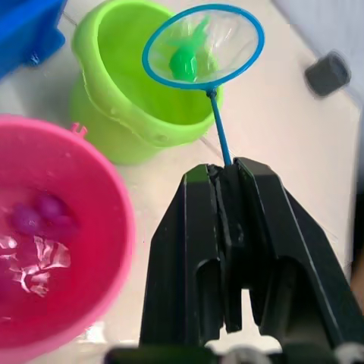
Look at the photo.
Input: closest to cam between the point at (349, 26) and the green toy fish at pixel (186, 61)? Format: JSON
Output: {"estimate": "green toy fish at pixel (186, 61)"}
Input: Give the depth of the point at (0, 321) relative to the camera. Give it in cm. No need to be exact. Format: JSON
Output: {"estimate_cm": 19}
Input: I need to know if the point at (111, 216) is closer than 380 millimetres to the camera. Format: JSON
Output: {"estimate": true}
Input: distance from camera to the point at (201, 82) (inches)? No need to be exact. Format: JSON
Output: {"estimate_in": 7}
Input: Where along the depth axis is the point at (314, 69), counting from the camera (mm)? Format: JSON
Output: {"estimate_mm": 541}
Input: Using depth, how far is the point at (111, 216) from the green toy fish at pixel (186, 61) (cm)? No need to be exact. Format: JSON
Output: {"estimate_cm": 11}
